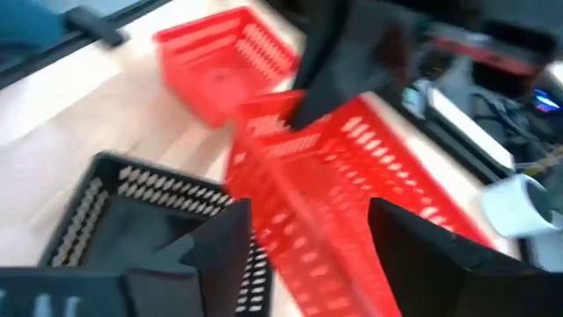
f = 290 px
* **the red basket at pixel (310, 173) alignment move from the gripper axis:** 1 cm right, 2 cm down
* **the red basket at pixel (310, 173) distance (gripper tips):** 9 cm
